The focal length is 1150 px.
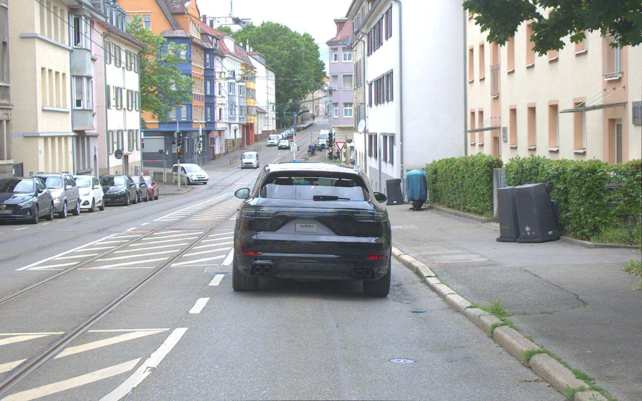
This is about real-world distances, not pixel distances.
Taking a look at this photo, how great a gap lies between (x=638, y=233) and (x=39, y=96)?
39.4 meters

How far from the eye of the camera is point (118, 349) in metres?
9.72

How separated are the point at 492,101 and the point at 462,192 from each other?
11.1m

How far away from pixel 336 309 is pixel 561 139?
22.0 m

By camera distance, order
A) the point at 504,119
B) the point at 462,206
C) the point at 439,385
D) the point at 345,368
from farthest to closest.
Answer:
the point at 504,119 > the point at 462,206 > the point at 345,368 > the point at 439,385

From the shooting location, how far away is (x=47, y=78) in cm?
5312

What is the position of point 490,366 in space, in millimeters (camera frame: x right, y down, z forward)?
(1373, 1352, 9172)

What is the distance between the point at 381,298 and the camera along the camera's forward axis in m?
14.0

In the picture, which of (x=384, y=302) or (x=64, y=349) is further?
(x=384, y=302)

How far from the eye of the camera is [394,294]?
1400 centimetres

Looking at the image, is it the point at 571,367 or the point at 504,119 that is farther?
the point at 504,119

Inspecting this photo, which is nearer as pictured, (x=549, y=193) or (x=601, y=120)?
(x=549, y=193)

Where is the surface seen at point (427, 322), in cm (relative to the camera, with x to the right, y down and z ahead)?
(112, 129, 1180)

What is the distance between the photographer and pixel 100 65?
209ft

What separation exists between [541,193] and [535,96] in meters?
17.4

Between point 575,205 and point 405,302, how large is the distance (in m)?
7.26

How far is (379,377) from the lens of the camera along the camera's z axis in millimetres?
8611

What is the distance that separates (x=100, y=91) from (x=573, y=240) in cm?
4808

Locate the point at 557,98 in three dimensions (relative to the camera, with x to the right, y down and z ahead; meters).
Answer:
(7.02, -2.85, 33.66)

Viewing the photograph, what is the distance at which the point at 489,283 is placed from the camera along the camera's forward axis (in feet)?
47.2

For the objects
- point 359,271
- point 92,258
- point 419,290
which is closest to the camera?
point 359,271

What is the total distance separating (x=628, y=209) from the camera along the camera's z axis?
18.6 metres

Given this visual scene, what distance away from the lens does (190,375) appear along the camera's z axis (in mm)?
8469
